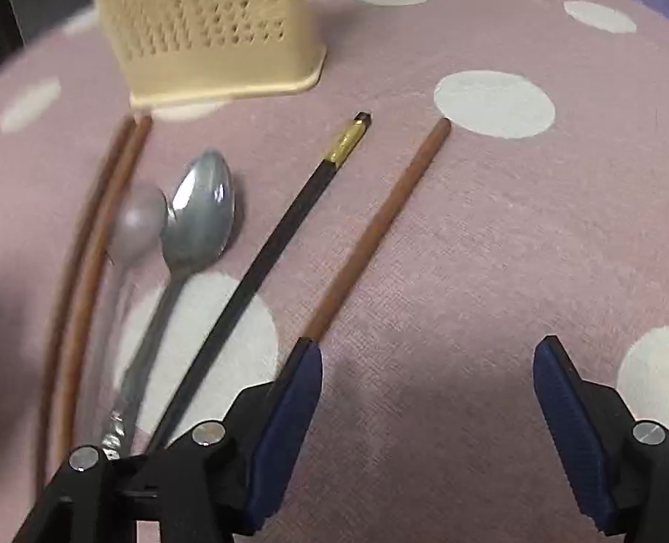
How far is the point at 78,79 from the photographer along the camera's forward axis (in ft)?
1.058

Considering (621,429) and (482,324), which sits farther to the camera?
(482,324)

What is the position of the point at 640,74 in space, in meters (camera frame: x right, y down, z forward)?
(0.211, -0.138, 0.240)

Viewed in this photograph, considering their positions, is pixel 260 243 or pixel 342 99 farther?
pixel 342 99

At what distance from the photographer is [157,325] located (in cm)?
17.0

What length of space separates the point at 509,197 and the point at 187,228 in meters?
0.139

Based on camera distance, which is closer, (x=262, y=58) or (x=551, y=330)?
(x=551, y=330)

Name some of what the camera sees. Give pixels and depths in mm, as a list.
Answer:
- black chopstick [270, 250]: 183 mm

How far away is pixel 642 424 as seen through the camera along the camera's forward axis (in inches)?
2.67

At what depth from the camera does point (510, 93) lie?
9.21 inches

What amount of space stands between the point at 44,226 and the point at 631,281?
0.960ft

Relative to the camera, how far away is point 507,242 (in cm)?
17.3

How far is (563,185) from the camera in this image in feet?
0.615

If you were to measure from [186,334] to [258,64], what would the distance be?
0.163m

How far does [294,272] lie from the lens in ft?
0.584

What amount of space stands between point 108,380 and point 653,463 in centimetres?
17.5

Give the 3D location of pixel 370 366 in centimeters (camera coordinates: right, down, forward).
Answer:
(1.1, 3.2, 15.1)

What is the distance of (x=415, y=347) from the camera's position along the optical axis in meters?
0.153
